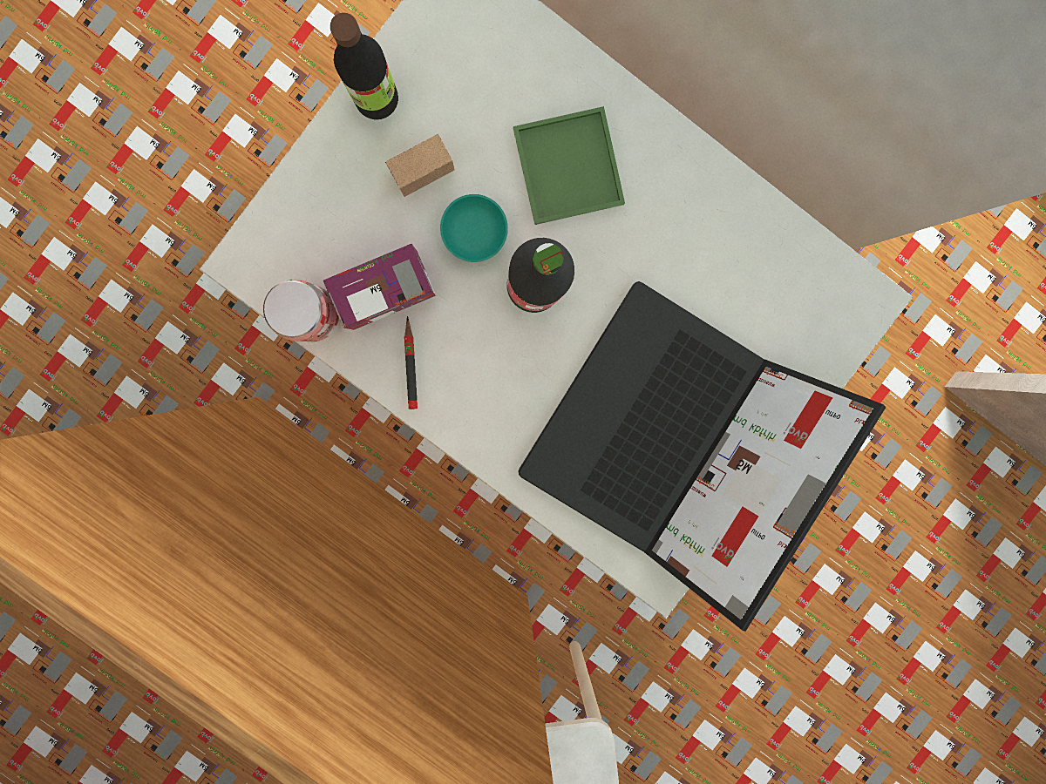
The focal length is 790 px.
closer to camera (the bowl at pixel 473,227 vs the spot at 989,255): the bowl at pixel 473,227
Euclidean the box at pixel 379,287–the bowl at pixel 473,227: 16.6 cm
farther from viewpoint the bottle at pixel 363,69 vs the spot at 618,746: the spot at 618,746
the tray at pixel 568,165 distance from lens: 109.0 cm
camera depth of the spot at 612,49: 147.3 cm
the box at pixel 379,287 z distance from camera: 101.5 cm
